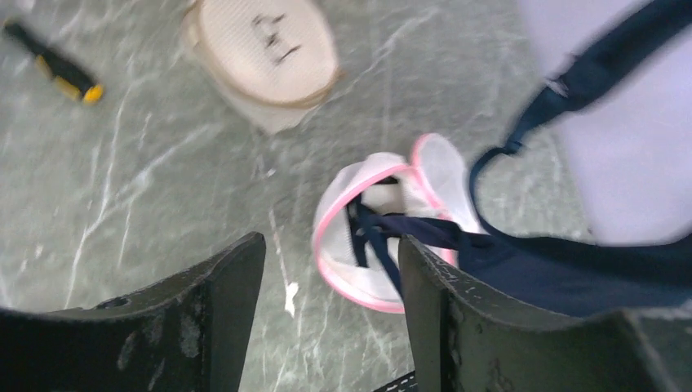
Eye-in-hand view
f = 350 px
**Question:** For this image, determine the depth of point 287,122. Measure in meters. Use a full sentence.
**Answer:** The estimated depth of point 287,122 from the camera is 0.388 meters.

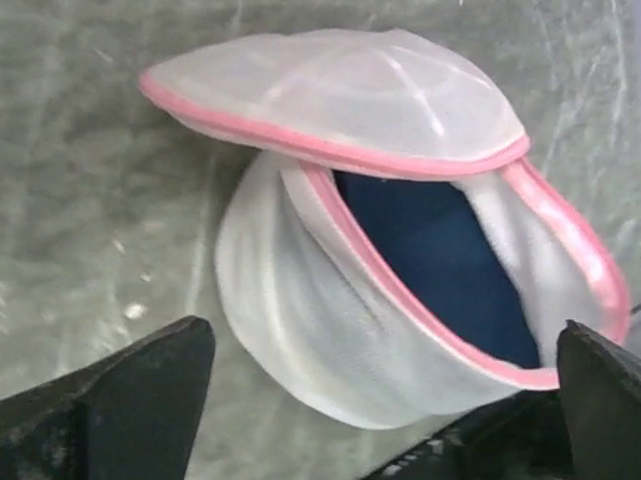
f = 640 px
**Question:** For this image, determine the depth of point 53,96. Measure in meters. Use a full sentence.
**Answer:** The estimated depth of point 53,96 from the camera is 0.272 meters.

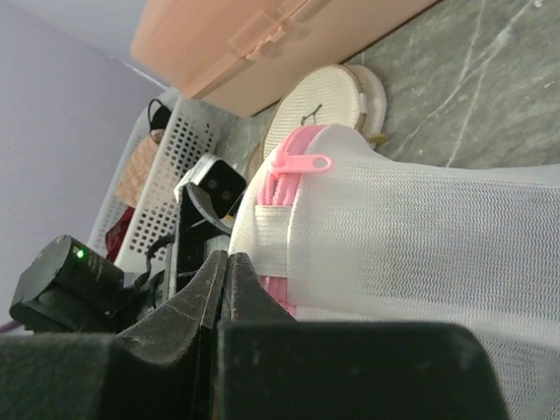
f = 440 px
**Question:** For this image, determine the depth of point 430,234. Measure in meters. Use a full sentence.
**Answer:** The estimated depth of point 430,234 from the camera is 0.148 meters.

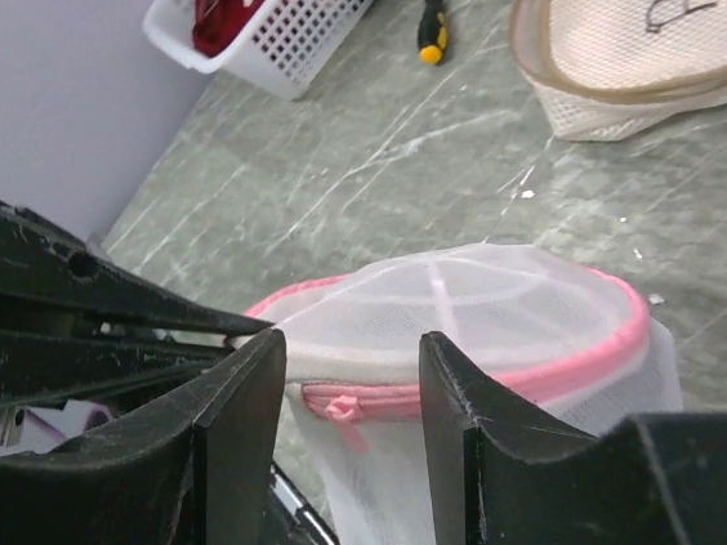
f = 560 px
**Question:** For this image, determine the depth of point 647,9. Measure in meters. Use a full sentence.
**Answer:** The estimated depth of point 647,9 from the camera is 0.350 meters.

